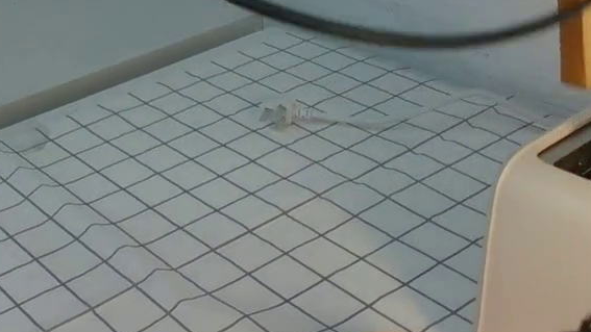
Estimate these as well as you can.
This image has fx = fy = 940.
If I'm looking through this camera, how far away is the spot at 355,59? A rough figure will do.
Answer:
1.14 m.
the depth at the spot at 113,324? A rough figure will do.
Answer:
0.72 m.
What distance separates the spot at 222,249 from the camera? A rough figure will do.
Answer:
0.80 m.
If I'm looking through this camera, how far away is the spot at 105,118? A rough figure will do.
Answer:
1.05 m.
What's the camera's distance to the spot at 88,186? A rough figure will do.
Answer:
0.91 m.
